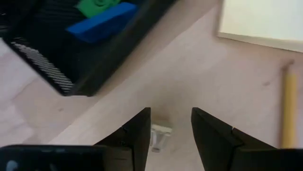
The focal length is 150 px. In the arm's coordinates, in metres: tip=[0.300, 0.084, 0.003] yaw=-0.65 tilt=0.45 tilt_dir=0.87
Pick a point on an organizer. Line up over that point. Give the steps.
Organizer: pixel (81, 62)
Where the gripper would land: (165, 112)
Gap right in the picture: about -0.066 m
Gap up in the picture: about 0.040 m
Picture right, in the arm's axes = (cos(yaw), sin(yaw)) = (cos(-0.65), sin(-0.65)) = (0.796, -0.605)
Picture up, in the arm's axes = (-sin(yaw), cos(yaw)) = (0.605, 0.796)
Move = gap right * picture right + gap up * picture up = -0.066 * (0.796, -0.605) + 0.040 * (0.605, 0.796) = (-0.028, 0.072) m
New position = tip + move = (0.300, 0.084) + (-0.028, 0.072) = (0.272, 0.156) m
Distance to move = sqrt((-0.028)^2 + 0.072^2) = 0.077 m
Lined up to begin with (within 0.02 m)? 0.077 >= 0.02, so no
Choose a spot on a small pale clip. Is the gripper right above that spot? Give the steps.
Small pale clip: pixel (158, 135)
Where the gripper would land: (165, 112)
Gap right in the picture: about -0.005 m
Gap up in the picture: about -0.018 m
Picture right, in the arm's axes = (cos(yaw), sin(yaw)) = (cos(-0.65), sin(-0.65)) = (0.796, -0.605)
Picture up, in the arm's axes = (-sin(yaw), cos(yaw)) = (0.605, 0.796)
Move = gap right * picture right + gap up * picture up = -0.005 * (0.796, -0.605) + (-0.018) * (0.605, 0.796) = (-0.015, -0.011) m
New position = tip + move = (0.300, 0.084) + (-0.015, -0.011) = (0.285, 0.073) m
Distance to move = sqrt((-0.015)^2 + (-0.011)^2) = 0.019 m
Lined up (within 0.02 m)? 0.019 < 0.02, so yes
